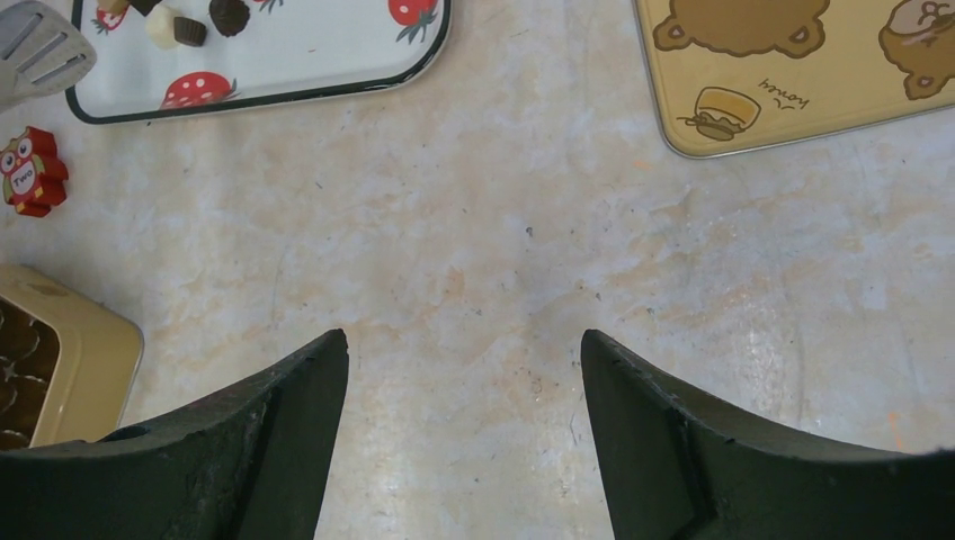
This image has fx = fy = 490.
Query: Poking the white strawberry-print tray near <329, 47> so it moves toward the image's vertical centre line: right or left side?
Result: left
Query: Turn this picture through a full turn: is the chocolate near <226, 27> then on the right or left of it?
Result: left
